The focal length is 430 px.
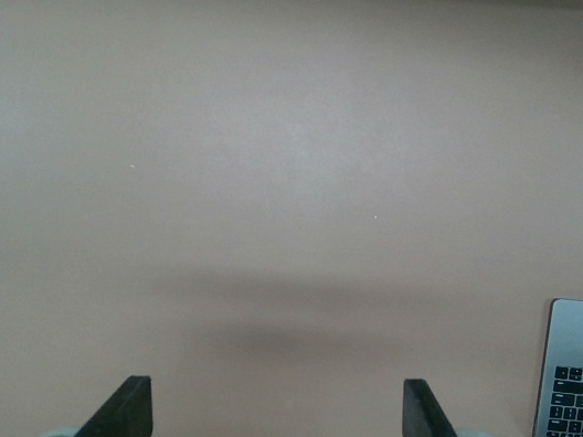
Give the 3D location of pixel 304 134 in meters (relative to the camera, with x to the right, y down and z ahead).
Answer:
(0.017, -0.111, 0.564)

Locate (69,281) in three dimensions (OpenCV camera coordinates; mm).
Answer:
(-301, 86, 585)

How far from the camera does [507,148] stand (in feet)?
1.82

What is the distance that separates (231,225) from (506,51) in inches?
16.82

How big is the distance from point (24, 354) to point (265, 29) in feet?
1.79

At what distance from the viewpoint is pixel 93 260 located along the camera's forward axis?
58.3 centimetres

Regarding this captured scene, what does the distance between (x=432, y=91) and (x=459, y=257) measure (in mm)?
224

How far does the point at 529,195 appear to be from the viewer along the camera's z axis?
557mm

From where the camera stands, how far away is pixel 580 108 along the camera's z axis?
549 millimetres

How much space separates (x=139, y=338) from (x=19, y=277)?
18.3cm

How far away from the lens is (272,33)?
55.9cm

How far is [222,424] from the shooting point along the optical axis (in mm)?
585

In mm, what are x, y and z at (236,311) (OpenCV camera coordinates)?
(-73, 126, 578)

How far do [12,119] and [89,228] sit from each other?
0.578ft

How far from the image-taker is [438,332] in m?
0.57

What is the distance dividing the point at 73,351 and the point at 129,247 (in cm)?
16.5

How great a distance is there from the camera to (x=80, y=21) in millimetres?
568

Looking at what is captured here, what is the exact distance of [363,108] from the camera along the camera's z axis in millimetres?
560
